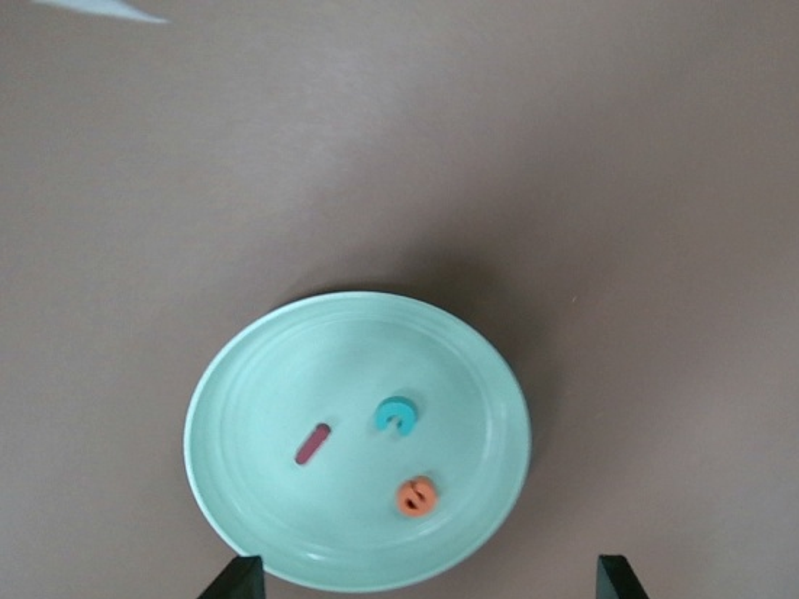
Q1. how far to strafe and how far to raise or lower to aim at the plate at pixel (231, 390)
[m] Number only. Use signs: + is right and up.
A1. [-0.126, 0.028]

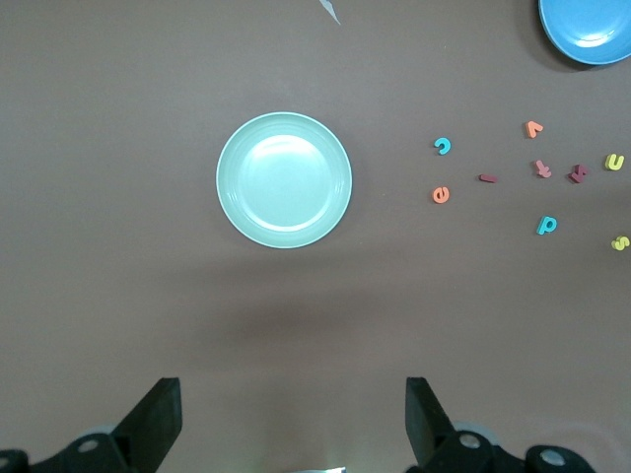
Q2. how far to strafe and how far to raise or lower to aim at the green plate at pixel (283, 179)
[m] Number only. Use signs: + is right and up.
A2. [-0.044, 0.118]

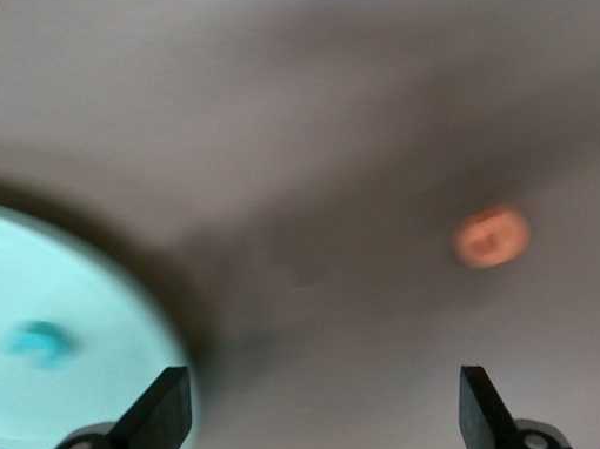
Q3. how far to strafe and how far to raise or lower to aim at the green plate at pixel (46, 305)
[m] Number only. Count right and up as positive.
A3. [-0.135, 0.010]

